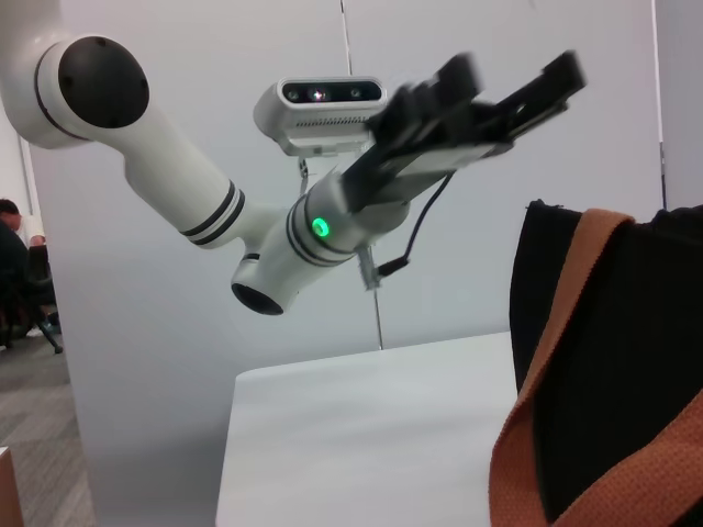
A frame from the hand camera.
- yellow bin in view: N
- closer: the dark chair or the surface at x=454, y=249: The surface at x=454, y=249
